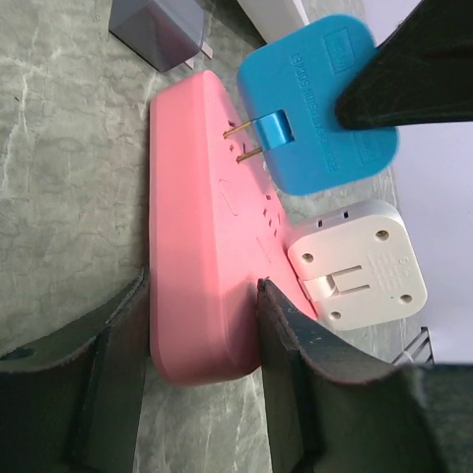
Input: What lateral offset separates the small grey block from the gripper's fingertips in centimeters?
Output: left by 2.3
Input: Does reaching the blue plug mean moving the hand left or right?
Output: right
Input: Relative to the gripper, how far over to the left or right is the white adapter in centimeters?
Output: right by 7.3
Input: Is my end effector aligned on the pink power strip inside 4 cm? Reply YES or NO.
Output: YES
